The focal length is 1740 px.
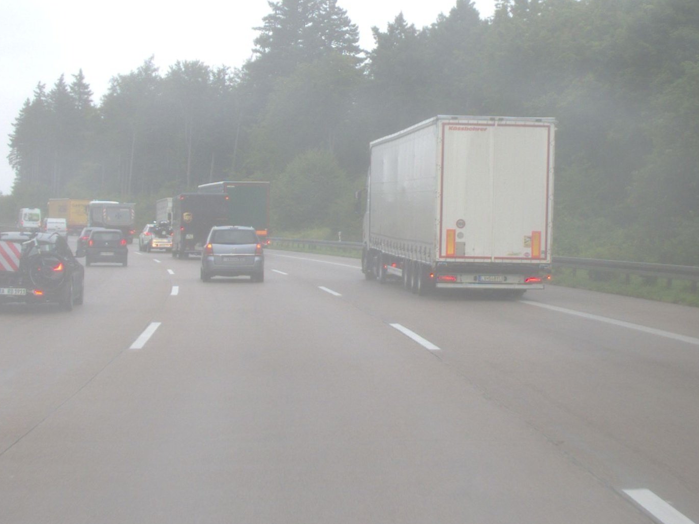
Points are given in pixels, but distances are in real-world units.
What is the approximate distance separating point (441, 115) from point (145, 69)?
9637mm

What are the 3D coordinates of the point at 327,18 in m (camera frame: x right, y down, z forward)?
(-0.46, -5.03, 36.19)

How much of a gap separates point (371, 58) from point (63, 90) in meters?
9.81

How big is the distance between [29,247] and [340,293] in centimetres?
979

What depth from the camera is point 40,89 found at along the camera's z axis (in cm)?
2837

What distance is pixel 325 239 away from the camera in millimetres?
36601

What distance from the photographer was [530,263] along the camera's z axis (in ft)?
120

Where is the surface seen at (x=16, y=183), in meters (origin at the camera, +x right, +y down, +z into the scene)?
(-5.45, -1.28, 28.45)

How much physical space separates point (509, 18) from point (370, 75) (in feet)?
10.2

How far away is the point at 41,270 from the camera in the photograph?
28.6m

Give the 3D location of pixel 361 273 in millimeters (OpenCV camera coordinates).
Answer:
(243, 244, 36624)

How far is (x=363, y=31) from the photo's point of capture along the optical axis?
3639 cm

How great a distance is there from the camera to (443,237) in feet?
120

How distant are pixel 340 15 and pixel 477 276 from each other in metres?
6.14

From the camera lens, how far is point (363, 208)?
1444 inches

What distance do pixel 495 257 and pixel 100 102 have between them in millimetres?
11120

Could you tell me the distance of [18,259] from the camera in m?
28.4

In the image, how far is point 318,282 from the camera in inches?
1442
